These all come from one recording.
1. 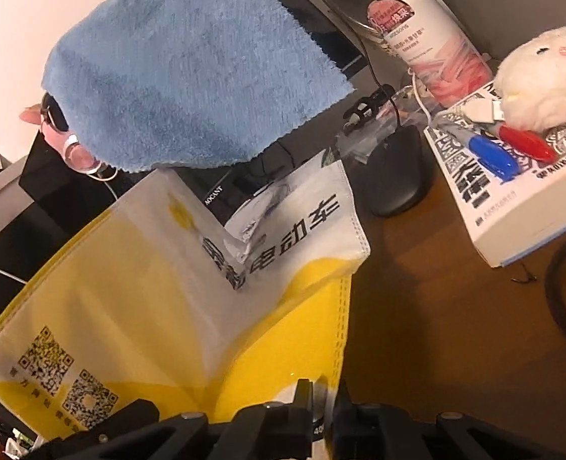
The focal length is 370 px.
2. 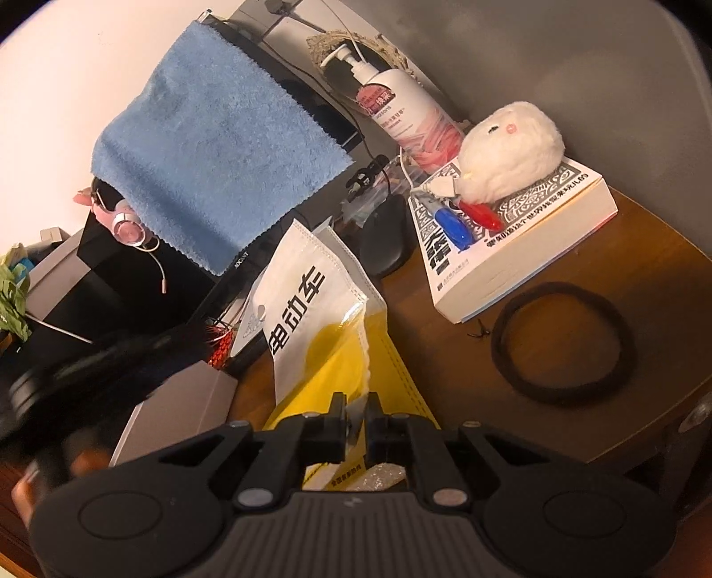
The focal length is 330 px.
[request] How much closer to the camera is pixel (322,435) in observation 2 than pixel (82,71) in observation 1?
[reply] 14.9 inches.
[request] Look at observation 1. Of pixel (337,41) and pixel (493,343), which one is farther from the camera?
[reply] Pixel (337,41).
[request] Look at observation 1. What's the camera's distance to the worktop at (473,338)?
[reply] Approx. 5.7 inches.
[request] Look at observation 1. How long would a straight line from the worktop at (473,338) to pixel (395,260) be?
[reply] Approx. 4.0 inches.
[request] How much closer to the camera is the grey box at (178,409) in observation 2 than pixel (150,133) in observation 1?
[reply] 5.9 inches.
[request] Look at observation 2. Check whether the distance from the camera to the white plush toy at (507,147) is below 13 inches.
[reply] Yep.
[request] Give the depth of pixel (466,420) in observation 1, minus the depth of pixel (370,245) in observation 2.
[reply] -9.8 inches.
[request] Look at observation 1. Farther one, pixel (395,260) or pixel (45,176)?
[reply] Pixel (45,176).
